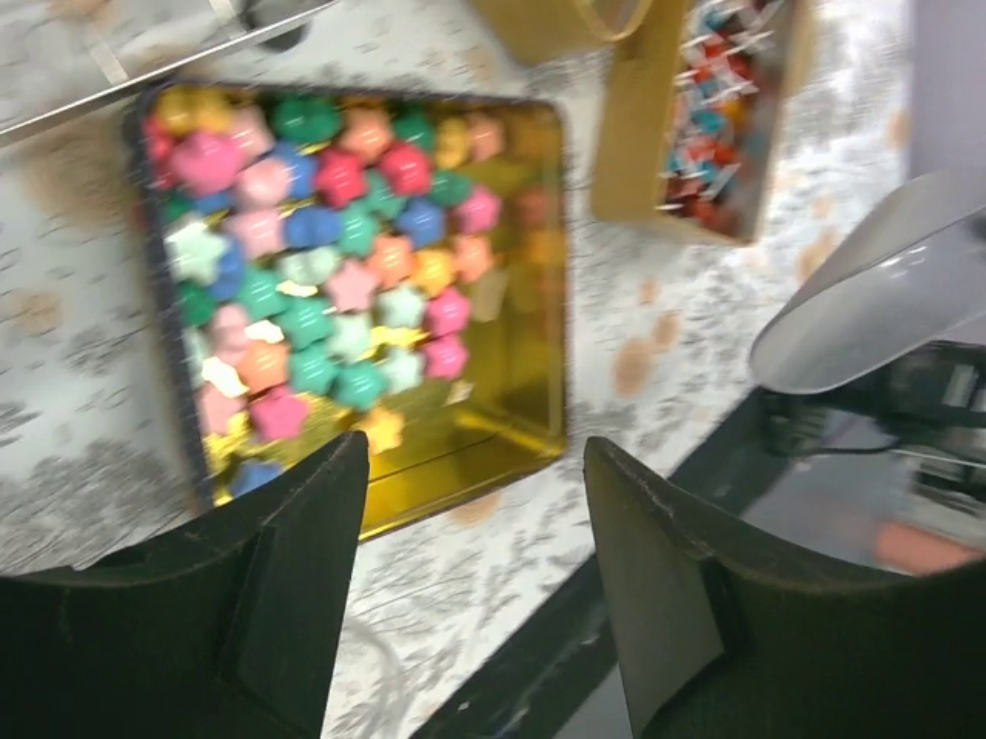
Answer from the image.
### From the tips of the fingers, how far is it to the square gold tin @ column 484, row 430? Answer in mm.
about 172 mm

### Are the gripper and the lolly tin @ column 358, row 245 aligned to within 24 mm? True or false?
false

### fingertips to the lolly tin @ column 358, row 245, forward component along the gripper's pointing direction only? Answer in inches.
about 4.8 in

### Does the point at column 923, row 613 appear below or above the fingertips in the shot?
below

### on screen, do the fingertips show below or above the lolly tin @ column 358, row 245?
below

